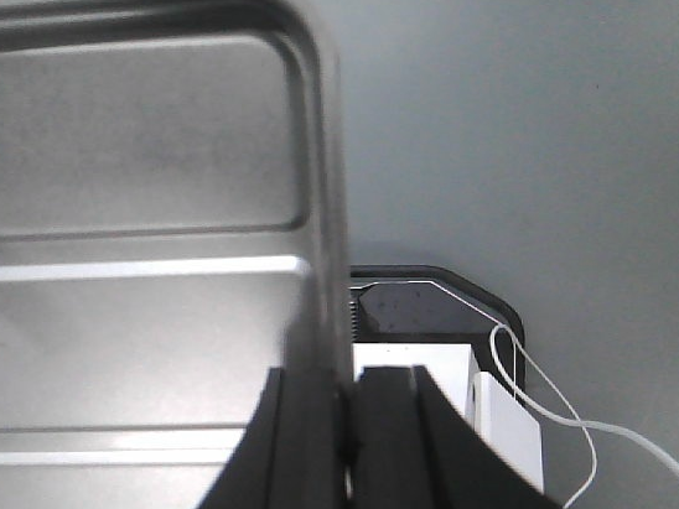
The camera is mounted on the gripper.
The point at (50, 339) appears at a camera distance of 6 in.
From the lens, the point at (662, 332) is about 38 in away.
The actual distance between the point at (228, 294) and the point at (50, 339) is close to 2 in.
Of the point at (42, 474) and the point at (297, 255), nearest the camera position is the point at (297, 255).
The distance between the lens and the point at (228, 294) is 6 in.
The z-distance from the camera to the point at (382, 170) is 40 in.
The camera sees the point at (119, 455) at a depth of 6 in.
